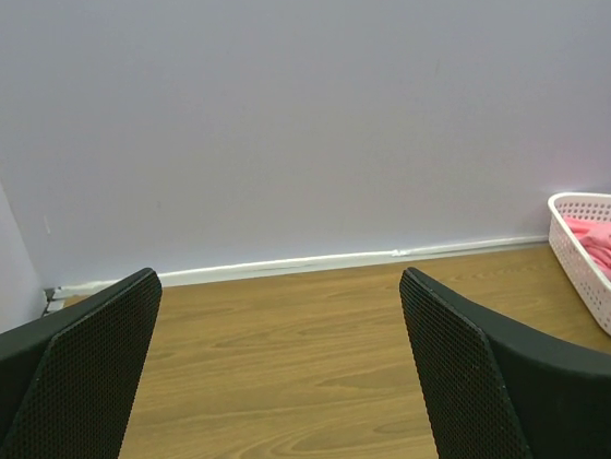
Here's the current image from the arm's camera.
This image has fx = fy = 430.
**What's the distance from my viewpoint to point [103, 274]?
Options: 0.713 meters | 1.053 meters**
0.713 meters

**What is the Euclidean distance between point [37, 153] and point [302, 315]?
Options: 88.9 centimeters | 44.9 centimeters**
44.9 centimeters

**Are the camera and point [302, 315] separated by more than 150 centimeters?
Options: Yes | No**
No

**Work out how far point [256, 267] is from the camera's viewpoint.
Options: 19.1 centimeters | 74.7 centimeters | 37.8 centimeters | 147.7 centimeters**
74.7 centimeters

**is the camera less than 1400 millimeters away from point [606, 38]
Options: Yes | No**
Yes

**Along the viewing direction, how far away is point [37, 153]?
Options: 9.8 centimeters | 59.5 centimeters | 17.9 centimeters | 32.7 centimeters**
59.5 centimeters

